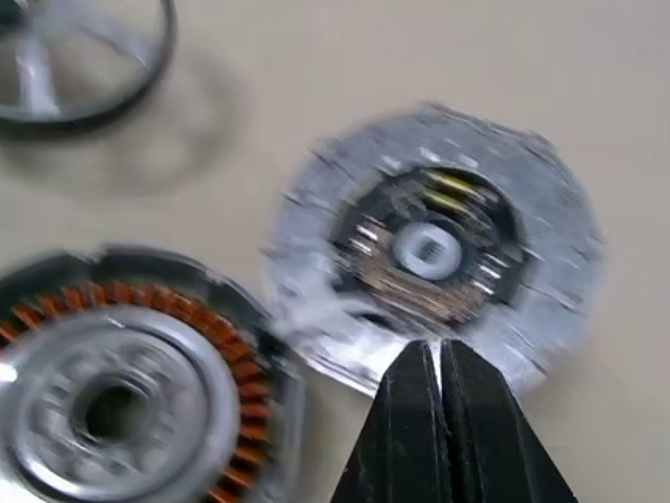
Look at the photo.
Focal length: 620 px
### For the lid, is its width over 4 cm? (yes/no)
yes

